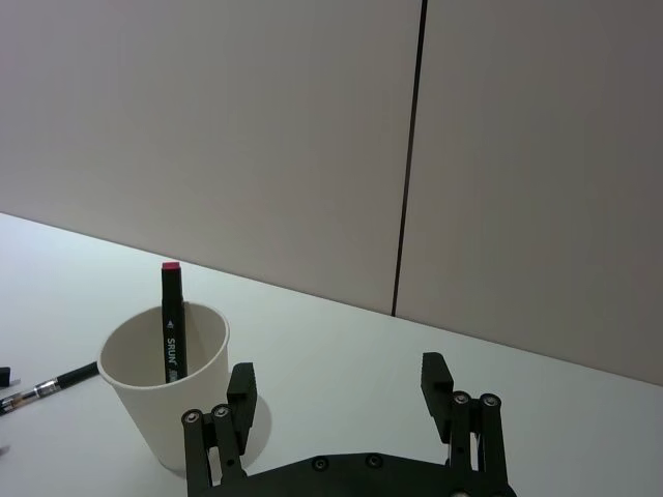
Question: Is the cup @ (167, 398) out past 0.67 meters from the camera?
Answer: No

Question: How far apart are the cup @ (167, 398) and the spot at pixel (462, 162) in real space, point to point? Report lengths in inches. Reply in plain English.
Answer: The segment joining the cup @ (167, 398) and the spot at pixel (462, 162) has a length of 11.7 inches.

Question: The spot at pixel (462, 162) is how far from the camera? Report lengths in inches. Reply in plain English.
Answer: The spot at pixel (462, 162) lies at roughly 14.1 inches from the camera.

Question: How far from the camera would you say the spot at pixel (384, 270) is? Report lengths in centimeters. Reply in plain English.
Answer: The spot at pixel (384, 270) is at a depth of 44.7 centimeters.

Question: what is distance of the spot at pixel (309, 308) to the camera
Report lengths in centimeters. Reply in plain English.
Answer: From the lens, the spot at pixel (309, 308) is about 48.8 centimeters away.

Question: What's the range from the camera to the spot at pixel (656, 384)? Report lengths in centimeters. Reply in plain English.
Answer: The estimated depth of the spot at pixel (656, 384) from the camera is 38.2 centimeters.

